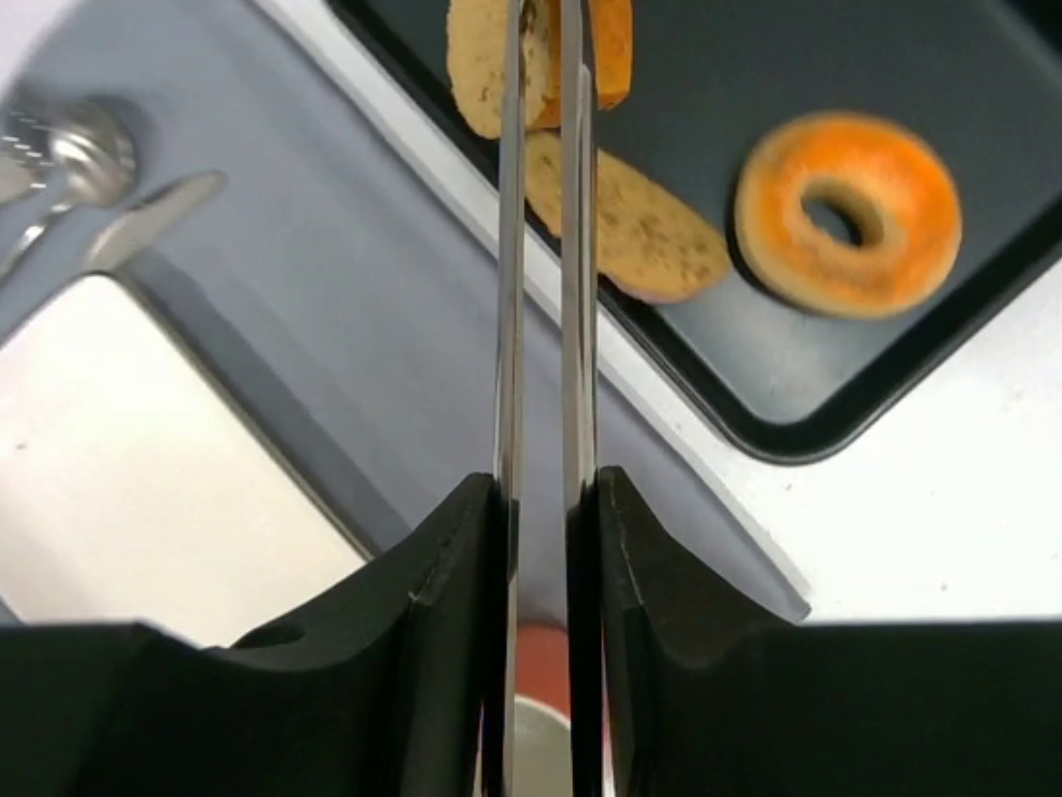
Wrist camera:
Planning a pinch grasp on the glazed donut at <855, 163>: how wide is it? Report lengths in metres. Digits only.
0.092
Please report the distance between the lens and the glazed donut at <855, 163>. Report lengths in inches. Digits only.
12.5
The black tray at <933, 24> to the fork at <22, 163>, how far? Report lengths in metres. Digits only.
0.448
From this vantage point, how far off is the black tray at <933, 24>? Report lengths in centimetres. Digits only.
34.7
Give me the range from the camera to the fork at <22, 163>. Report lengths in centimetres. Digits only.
38.2
